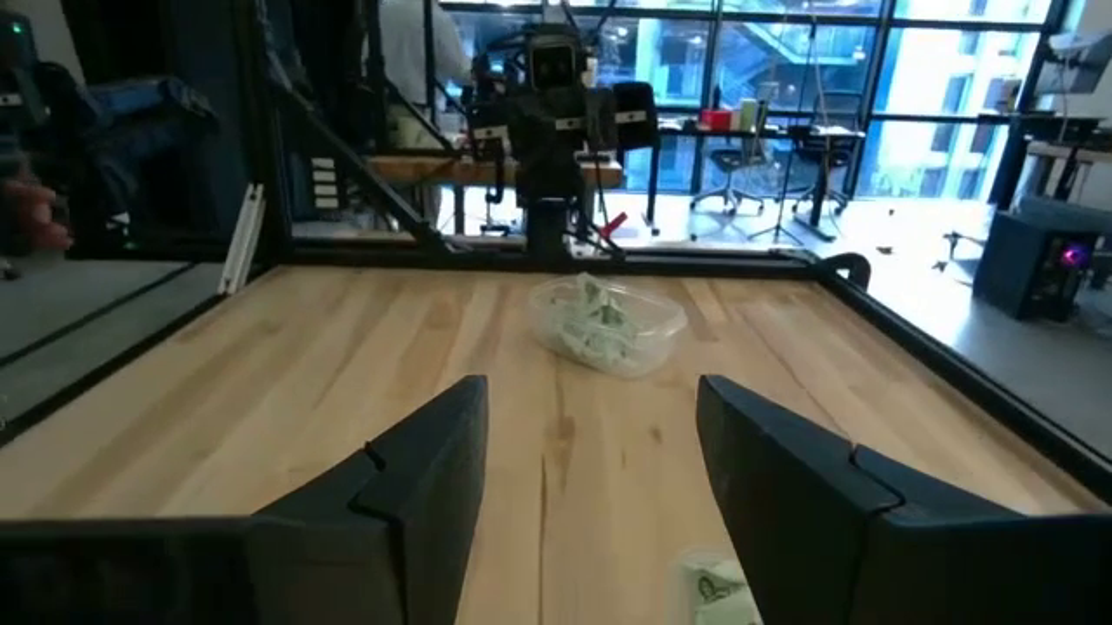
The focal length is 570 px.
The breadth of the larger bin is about 14.0 centimetres.
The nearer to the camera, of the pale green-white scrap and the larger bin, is the pale green-white scrap.
